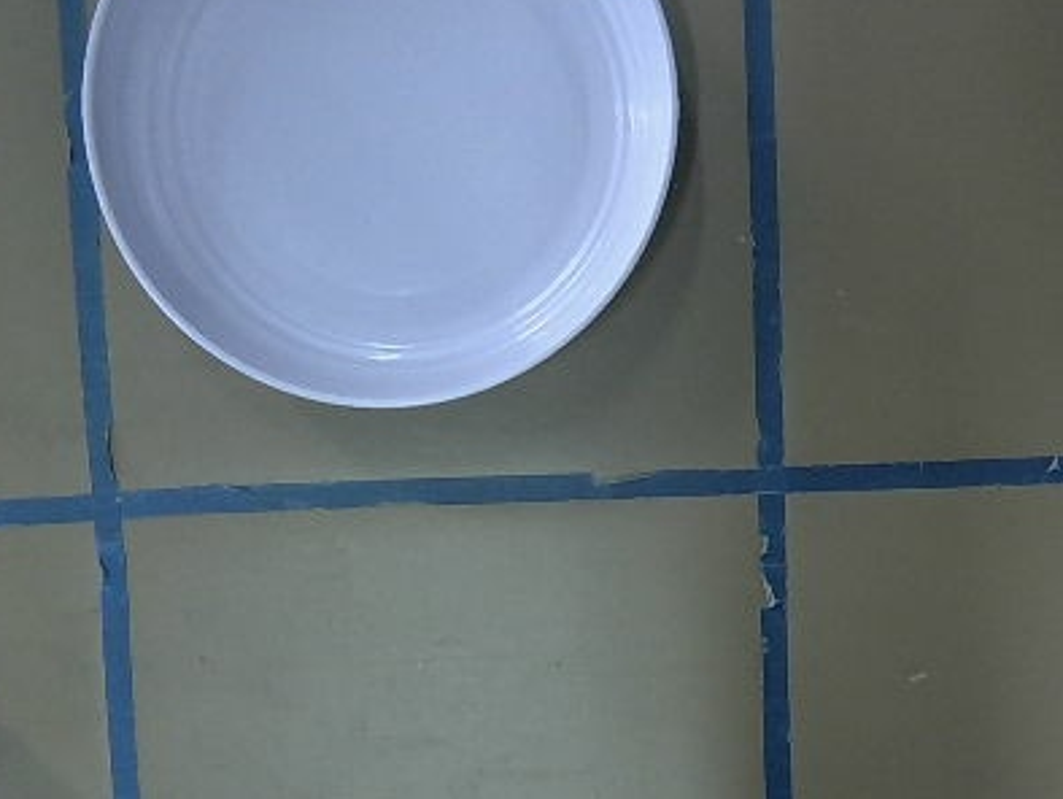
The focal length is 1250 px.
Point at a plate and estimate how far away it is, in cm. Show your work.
Position in the image: (381, 106)
Endpoints: (84, 121), (675, 121)
Apparent size = 675 − 84 = 591 px
True size ≈ 20.2 cm
Depth = focal length × true size / apparent size = 1250 × 20.2 / 591 = 42.7 cm
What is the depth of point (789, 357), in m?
0.453
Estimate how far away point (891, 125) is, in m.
0.446
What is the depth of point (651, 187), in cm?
42.6
